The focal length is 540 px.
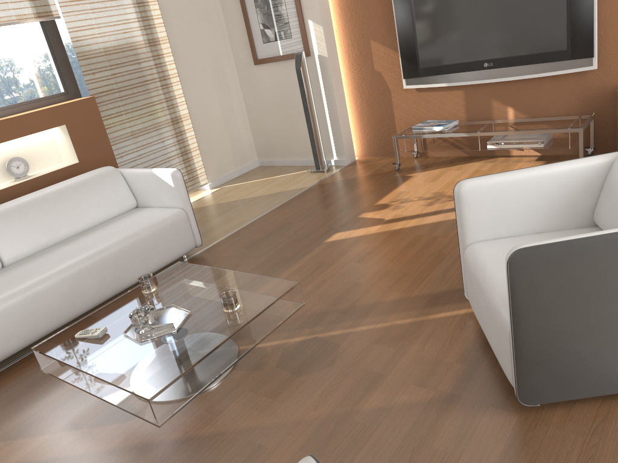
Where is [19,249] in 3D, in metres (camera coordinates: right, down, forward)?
(-1.87, 0.12, 3.46)

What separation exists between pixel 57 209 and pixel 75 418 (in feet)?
5.76

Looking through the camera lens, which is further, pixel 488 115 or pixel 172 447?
pixel 488 115

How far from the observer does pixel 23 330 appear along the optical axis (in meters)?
2.96

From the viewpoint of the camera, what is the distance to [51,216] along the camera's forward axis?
364cm

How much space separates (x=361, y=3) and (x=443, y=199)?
2.14 m

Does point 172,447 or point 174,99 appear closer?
point 172,447

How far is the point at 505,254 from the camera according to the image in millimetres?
2204

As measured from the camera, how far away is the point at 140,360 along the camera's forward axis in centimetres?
217

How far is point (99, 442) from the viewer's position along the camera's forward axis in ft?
7.26

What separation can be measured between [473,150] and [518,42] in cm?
89

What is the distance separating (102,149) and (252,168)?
75.1 inches

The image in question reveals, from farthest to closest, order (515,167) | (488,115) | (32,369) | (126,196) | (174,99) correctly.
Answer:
1. (174,99)
2. (488,115)
3. (515,167)
4. (126,196)
5. (32,369)

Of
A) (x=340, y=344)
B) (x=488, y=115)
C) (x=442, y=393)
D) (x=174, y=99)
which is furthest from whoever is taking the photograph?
(x=174, y=99)

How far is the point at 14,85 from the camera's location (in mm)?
4288

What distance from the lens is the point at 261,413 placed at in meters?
2.18

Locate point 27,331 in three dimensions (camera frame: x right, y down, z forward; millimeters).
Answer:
(-1567, 556, 2979)

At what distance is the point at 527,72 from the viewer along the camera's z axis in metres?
4.25

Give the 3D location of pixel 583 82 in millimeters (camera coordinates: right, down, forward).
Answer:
(2111, -1150, 4120)

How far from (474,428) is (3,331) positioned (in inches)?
96.1

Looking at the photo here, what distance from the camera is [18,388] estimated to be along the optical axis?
273 cm

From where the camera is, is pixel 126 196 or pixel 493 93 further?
pixel 493 93

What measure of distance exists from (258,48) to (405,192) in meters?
2.36
